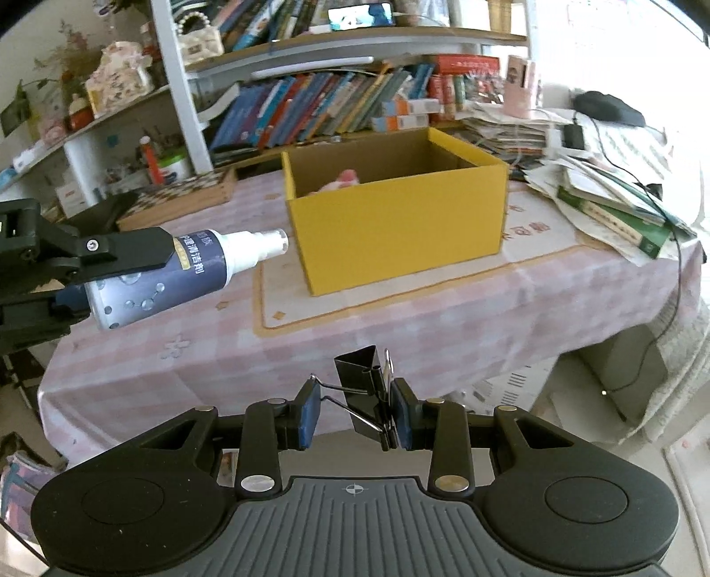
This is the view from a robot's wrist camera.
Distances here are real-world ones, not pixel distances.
distance from pixel [515, 394] to pixel [262, 309] is roughly 30.0 inches
The range offset of pixel [327, 88] beyond pixel [372, 405] is 23.7 inches.
The depth of pixel [188, 499] is 1.9 inches.
The camera is separated from pixel [515, 394] by 32.7 inches.
